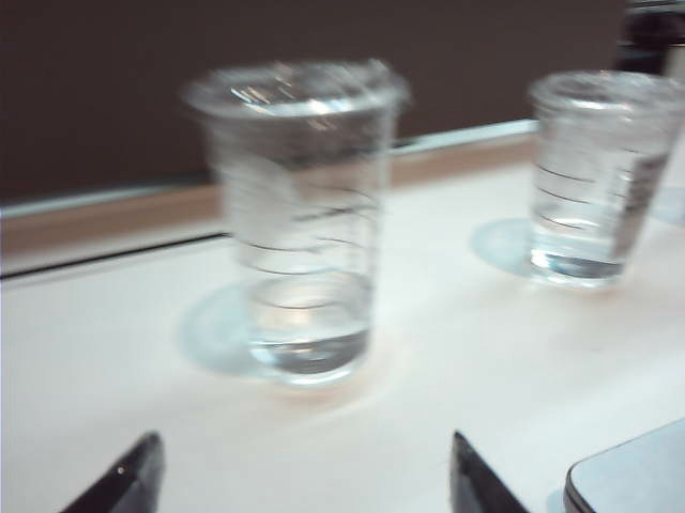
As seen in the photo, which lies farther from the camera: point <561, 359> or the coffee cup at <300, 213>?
point <561, 359>
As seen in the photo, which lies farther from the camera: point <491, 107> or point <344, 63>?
point <491, 107>
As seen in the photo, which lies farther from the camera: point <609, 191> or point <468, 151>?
point <468, 151>
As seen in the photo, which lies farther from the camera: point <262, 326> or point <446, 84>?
point <446, 84>
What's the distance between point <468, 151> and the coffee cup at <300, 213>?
0.475 m
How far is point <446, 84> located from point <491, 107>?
0.078 m
